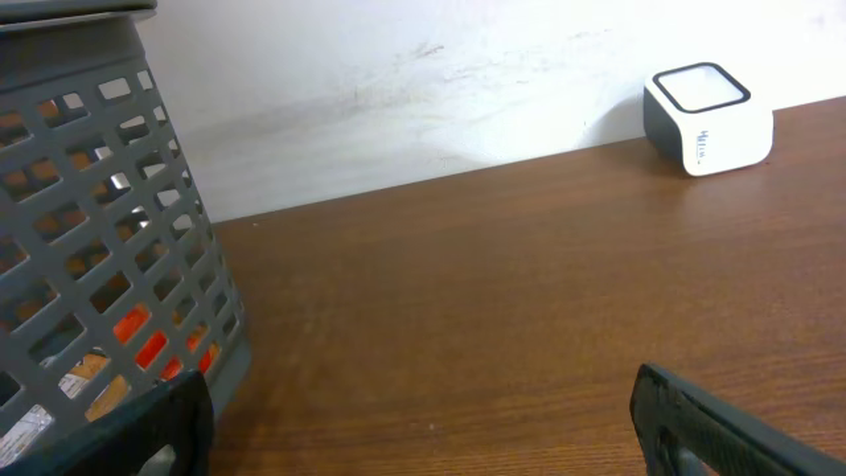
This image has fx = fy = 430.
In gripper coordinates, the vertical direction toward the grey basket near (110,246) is down.
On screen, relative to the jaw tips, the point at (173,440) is lower.
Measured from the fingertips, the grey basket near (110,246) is 23.2 cm away.
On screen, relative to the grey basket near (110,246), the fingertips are lower.
